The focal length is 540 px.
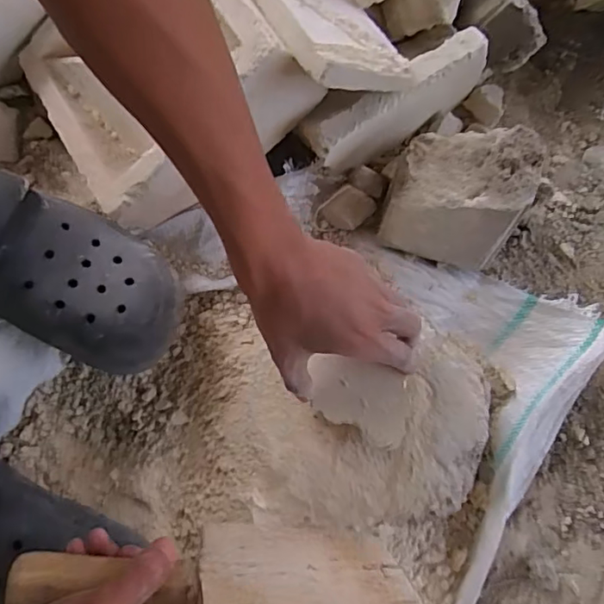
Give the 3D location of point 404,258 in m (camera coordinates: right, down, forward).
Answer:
(0.096, -0.040, 0.510)

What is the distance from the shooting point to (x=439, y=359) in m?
0.449

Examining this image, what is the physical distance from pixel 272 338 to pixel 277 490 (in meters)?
0.154

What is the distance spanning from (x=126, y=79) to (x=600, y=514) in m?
0.510

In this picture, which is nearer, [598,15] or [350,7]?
[350,7]

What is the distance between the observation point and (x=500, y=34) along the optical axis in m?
0.494

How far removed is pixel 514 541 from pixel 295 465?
0.698 ft

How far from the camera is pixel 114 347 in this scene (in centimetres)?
42.2

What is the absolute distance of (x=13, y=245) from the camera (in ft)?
1.350

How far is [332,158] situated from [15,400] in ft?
1.171

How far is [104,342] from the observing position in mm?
419

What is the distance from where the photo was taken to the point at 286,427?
1.470 ft

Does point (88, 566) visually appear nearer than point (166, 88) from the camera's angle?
No

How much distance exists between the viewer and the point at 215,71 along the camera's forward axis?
25.5cm

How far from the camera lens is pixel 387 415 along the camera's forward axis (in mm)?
421

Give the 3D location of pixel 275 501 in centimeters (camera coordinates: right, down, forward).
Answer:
(-2.2, 16.3, 44.6)

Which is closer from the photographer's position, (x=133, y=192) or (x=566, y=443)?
(x=133, y=192)

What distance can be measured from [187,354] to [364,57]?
0.955 ft

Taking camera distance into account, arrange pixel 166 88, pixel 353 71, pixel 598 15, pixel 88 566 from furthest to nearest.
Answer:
pixel 598 15, pixel 353 71, pixel 88 566, pixel 166 88

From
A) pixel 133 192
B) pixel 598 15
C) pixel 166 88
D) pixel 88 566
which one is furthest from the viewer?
pixel 598 15

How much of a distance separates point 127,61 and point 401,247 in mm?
313

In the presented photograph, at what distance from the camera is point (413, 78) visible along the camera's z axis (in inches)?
17.57

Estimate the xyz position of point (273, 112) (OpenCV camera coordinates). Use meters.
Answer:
(-0.023, -0.156, 0.445)
